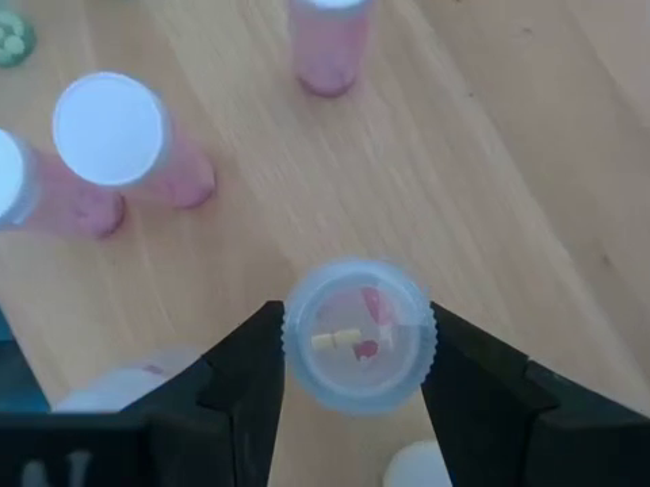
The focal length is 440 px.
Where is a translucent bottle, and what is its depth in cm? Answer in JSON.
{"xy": [329, 22], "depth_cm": 11.4}
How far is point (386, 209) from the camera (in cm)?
16.5
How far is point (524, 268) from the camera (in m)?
0.163
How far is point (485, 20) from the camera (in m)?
0.214
